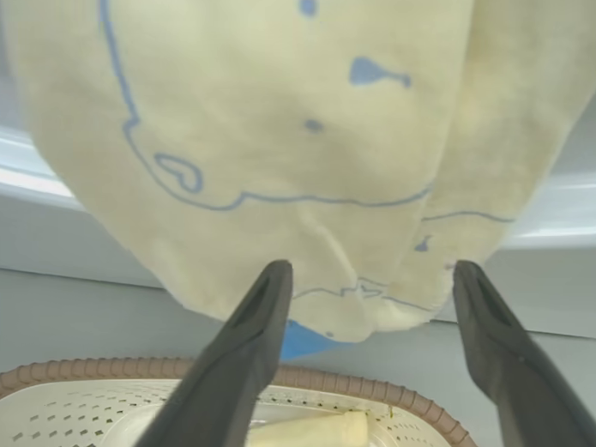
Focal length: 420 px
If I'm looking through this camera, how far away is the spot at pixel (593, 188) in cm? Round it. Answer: 11
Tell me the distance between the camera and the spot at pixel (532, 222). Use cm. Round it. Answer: 12
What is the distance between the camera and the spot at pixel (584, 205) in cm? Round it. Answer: 11
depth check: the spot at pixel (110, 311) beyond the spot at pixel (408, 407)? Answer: Yep
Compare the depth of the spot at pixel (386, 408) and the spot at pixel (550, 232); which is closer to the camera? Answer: spot at pixel (550, 232)
